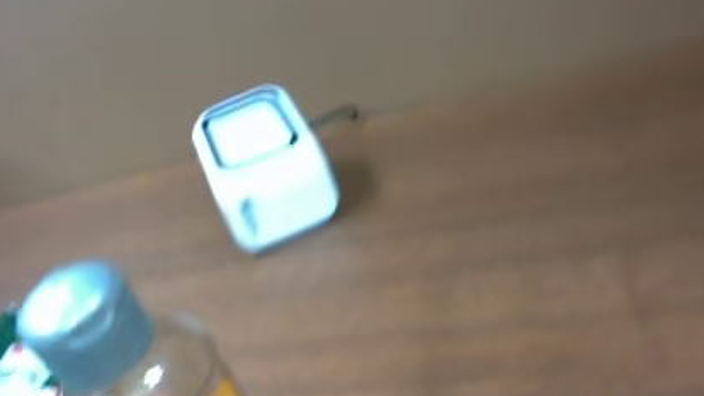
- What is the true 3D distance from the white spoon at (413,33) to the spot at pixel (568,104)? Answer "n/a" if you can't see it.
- n/a
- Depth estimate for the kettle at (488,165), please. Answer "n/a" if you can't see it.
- n/a
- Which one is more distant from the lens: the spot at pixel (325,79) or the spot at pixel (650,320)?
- The spot at pixel (325,79).
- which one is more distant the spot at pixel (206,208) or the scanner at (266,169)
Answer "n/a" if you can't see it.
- The spot at pixel (206,208).
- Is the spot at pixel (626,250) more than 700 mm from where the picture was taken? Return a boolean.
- False
